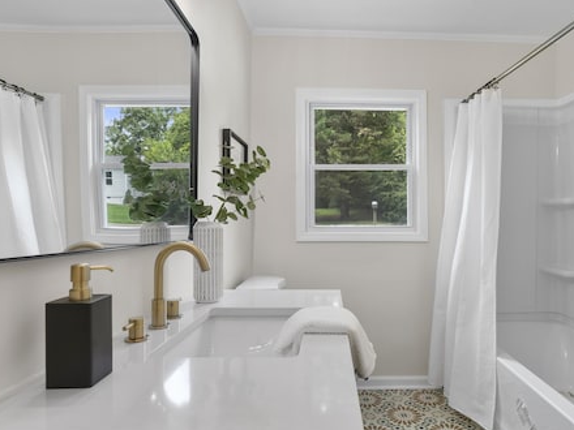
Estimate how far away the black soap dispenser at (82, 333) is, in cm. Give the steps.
Edge pixels: (79, 263), (79, 388)
True size ≈ 21.6 cm
Apparent size = 388 - 263 = 125 px
Focal length ≈ 390 px
Depth = focal length · true size / apparent size = 390 · 21.6 / 125 = 67.4 cm
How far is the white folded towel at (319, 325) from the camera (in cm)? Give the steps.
Edge pixels: (278, 331), (376, 361)
True size ≈ 27.0 cm
Apparent size = √((376 - 278)² + (361 - 331)²) = 102 px
Depth = focal length · true size / apparent size = 390 · 27.0 / 102 = 103.2 cm
